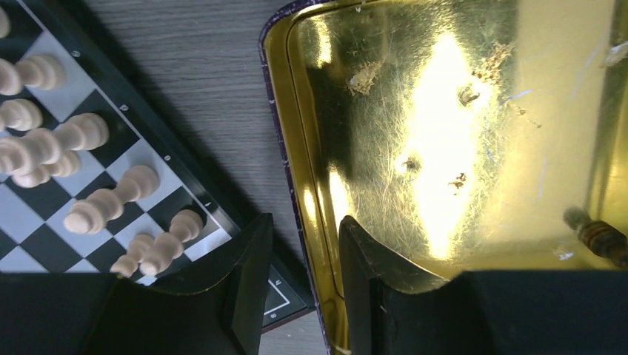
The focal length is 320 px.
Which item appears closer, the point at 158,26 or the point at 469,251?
the point at 158,26

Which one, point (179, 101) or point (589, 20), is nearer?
point (589, 20)

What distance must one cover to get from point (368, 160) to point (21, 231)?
0.220 m

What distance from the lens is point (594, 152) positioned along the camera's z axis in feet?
0.495

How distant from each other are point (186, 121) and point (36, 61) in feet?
0.227

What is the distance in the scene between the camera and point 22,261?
0.211m

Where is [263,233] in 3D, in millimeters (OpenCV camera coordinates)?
(-17, 19, 119)

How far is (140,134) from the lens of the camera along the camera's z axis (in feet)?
0.538

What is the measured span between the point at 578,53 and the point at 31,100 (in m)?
0.260

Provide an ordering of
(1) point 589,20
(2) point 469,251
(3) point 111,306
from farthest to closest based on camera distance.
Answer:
(2) point 469,251
(1) point 589,20
(3) point 111,306

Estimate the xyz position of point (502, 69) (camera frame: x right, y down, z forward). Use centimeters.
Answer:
(8.6, -5.0, 14.1)

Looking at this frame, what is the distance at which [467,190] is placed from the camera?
0.166 metres

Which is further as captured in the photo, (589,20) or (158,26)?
(158,26)

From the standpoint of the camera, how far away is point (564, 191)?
16.0 cm

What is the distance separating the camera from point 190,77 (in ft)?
0.539

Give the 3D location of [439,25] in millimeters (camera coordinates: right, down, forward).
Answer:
(56, -68, 138)

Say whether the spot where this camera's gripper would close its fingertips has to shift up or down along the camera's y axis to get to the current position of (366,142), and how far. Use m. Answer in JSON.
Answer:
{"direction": "up", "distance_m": 0.038}

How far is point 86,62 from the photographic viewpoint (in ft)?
0.499

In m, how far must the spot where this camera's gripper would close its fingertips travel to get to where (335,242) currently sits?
0.045

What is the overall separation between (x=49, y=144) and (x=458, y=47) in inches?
7.16

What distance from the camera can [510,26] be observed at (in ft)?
0.441

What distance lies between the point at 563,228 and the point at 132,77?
0.778 ft

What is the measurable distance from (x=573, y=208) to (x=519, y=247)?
0.107 feet

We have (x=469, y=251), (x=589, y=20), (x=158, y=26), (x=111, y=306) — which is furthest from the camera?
(x=469, y=251)

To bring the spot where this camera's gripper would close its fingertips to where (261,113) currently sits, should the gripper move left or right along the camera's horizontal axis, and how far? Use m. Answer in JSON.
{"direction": "left", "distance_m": 0.023}

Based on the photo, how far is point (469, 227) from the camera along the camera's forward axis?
0.574 feet

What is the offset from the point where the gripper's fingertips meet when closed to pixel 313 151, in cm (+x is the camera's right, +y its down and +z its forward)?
(0.5, -3.4, 1.8)
